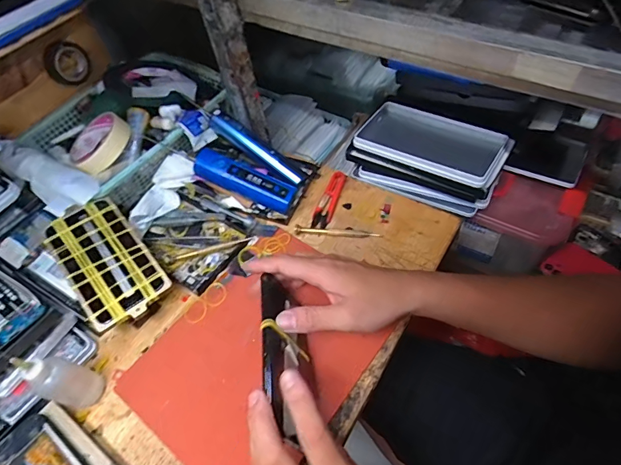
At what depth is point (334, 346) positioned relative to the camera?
0.431m

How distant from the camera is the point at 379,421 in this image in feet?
1.983

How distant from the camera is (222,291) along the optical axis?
492 mm

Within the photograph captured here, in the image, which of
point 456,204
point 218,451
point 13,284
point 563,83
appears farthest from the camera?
point 456,204

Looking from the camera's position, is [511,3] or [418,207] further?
[418,207]

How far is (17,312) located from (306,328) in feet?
0.998

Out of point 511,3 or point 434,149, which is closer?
point 511,3

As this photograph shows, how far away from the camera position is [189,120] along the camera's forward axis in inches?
22.38

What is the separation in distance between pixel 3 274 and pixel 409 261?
0.449m

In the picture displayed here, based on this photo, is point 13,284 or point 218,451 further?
point 13,284

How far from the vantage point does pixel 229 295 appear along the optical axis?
487 millimetres

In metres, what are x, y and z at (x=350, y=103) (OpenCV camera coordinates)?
(0.081, -0.258, 0.834)

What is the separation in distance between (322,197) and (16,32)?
0.392 m

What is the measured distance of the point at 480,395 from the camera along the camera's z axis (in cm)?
55.0

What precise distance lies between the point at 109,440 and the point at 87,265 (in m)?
0.183

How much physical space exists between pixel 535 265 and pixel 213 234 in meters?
0.450

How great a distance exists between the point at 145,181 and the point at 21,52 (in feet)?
0.712

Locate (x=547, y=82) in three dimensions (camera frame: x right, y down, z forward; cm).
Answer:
(19.6, -12.4, 33.6)

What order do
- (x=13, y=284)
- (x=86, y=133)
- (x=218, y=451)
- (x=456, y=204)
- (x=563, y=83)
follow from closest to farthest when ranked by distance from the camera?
1. (x=563, y=83)
2. (x=218, y=451)
3. (x=13, y=284)
4. (x=456, y=204)
5. (x=86, y=133)

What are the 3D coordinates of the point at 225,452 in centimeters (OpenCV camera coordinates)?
(-7.9, 20.5, 39.8)

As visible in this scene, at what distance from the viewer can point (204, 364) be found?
0.451m

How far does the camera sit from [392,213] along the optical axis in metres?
0.532

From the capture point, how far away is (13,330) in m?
0.436
